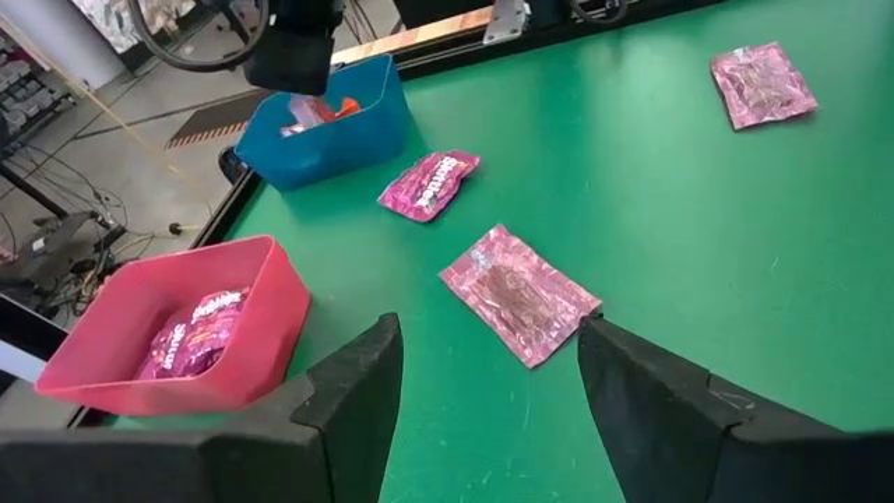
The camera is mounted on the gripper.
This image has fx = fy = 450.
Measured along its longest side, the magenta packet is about 8.7 centimetres.
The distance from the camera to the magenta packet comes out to 42.6 centimetres.
